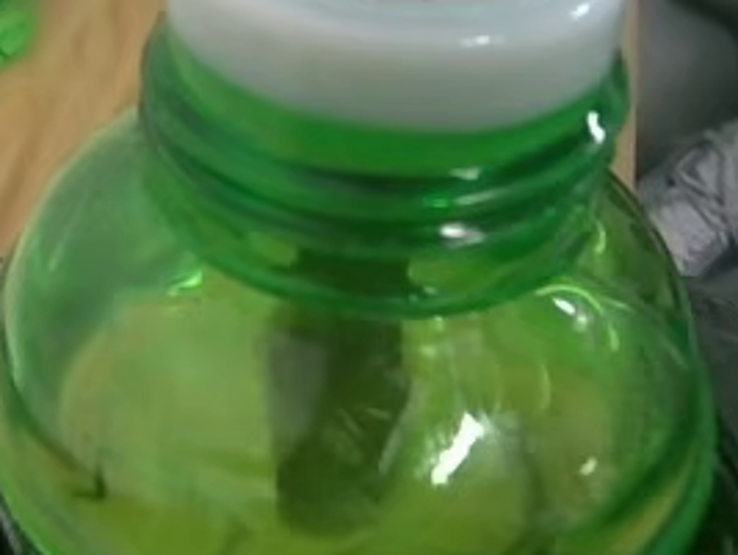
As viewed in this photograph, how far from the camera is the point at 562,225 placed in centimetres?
6.3

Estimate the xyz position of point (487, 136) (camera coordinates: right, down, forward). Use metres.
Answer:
(0.006, -0.007, 0.057)

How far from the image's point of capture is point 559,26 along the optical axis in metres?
0.056

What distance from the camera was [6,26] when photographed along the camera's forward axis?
1.068 ft

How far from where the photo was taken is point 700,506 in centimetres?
7.1

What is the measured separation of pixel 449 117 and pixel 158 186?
1.7 cm

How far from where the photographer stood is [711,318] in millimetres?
80

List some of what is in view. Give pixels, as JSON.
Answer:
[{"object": "brown wick", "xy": [355, 465]}]

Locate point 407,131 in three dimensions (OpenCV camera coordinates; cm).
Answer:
(0.2, -0.7, 5.5)

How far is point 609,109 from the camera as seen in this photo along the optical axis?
2.47 inches

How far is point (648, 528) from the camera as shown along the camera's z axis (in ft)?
0.221

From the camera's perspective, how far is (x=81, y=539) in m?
0.061
